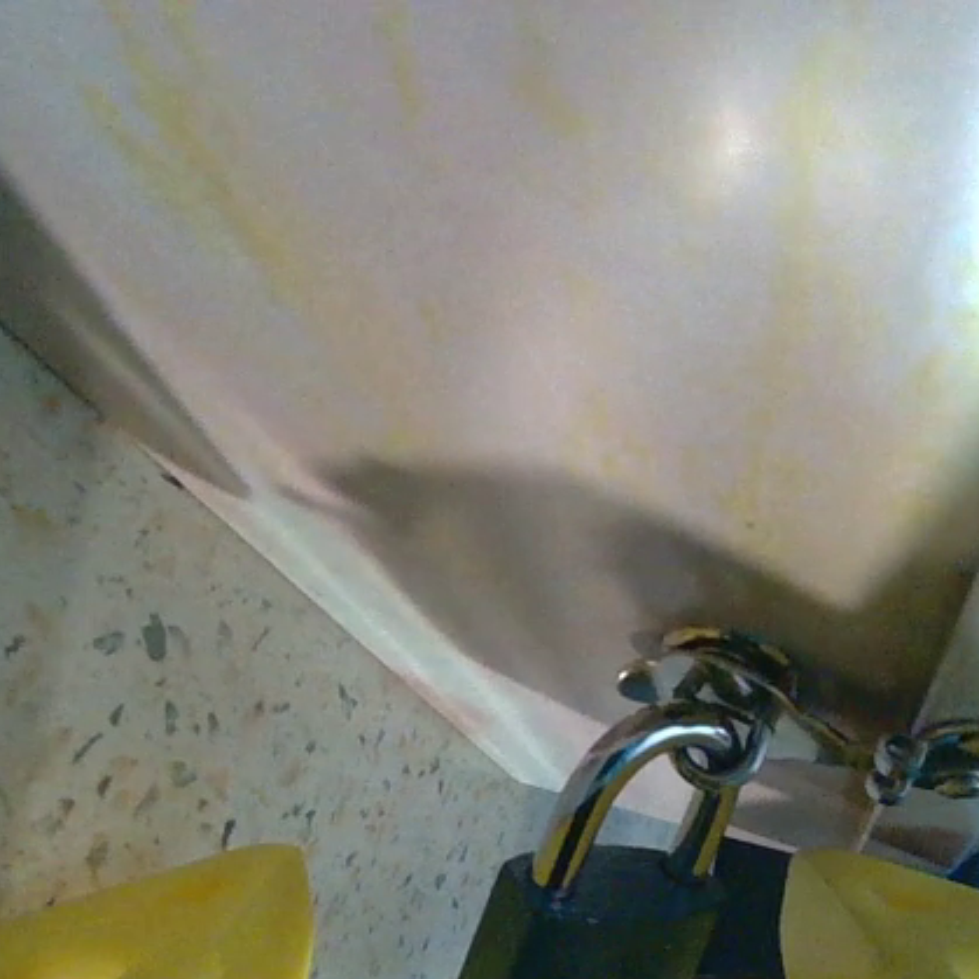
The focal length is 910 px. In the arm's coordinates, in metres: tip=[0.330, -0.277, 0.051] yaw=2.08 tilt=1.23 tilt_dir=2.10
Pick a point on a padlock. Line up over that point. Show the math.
Padlock: at (592, 933)
Where the gripper would land: (545, 893)
Offset right in the image ~ -0.006 m, ignoring height (the point only appears right of the landing spot because of the viewpoint)
Offset up in the image ~ 0.002 m
Image right, in the arm's axes = (cos(yaw), sin(yaw)) = (cos(2.08), sin(2.08)) = (-0.487, 0.873)
Image up, in the arm's axes = (-sin(yaw), cos(yaw)) = (-0.873, -0.487)
Move = offset right * image right + offset up * image up = -0.006 * (-0.487, 0.873) + 0.002 * (-0.873, -0.487) = (0.001, -0.006) m
Target = tip + move = (0.330, -0.277) + (0.001, -0.006) = (0.331, -0.283) m
Distance to move = sqrt(0.001**2 + (-0.006)**2) = 0.006 m
Lined up to begin with (within 0.02 m)? 0.006 < 0.02, so yes
